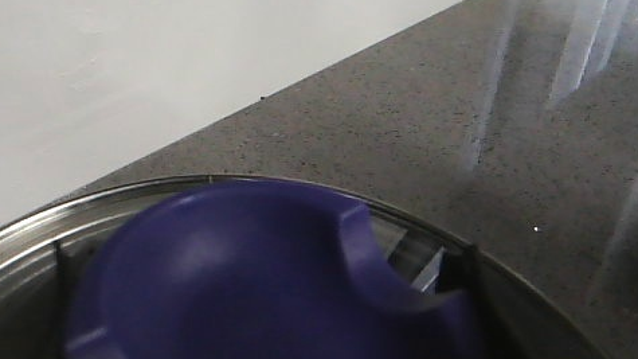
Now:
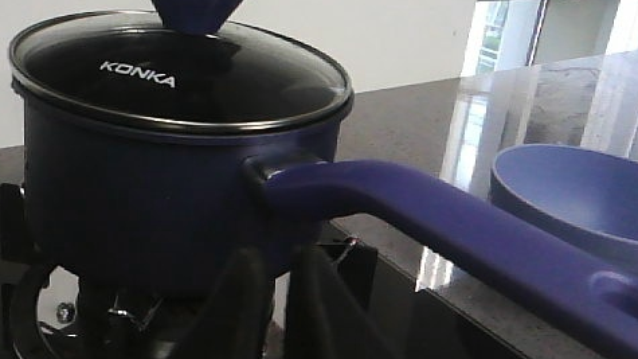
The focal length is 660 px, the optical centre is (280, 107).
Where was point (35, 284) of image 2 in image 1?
out of view
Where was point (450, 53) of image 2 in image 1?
out of view
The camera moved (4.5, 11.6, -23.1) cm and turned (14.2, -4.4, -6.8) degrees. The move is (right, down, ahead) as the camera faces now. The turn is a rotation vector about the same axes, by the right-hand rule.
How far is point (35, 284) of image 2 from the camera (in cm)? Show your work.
Same point in image 1: out of view, so can't triangulate
Depth by eye ≈ 38.4 cm
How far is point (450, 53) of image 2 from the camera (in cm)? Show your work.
Same point in image 1: out of view, so can't triangulate
Depth by eye ≈ 90.0 cm
